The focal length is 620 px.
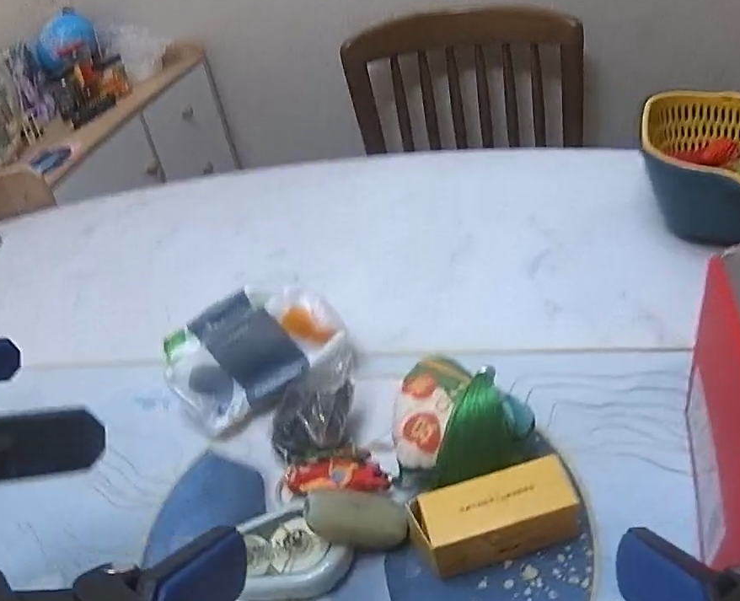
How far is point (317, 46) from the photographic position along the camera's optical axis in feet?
4.13

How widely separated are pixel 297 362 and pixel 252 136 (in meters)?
1.12

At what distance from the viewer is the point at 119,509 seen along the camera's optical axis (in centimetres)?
35.8

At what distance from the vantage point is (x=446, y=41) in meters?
1.13

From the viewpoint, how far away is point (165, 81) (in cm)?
116.3

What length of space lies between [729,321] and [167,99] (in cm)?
115.0

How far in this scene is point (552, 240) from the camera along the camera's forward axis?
0.48m

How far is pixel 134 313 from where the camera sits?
534 mm

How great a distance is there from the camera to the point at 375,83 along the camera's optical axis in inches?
47.87

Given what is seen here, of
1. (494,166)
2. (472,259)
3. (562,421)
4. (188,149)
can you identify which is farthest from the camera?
(188,149)

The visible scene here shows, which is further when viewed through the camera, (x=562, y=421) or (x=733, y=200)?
(x=733, y=200)

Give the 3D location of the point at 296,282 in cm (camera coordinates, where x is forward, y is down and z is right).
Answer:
(51.0, -1.5, -6.0)

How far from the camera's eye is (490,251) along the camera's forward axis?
19.20 inches

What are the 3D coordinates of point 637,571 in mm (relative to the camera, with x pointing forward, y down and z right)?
(110, 54, 54)

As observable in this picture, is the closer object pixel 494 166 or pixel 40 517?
pixel 40 517

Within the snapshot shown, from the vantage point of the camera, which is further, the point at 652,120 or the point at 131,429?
the point at 652,120

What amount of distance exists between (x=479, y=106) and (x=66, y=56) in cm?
87.5

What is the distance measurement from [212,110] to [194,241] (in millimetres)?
834

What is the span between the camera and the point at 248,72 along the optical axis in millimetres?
1318

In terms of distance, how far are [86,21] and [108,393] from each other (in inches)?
44.56

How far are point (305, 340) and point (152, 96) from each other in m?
0.90

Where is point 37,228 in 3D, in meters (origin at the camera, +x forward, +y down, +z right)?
(0.773, -0.111, -0.455)

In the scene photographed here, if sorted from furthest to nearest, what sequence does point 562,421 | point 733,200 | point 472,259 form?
point 472,259
point 733,200
point 562,421
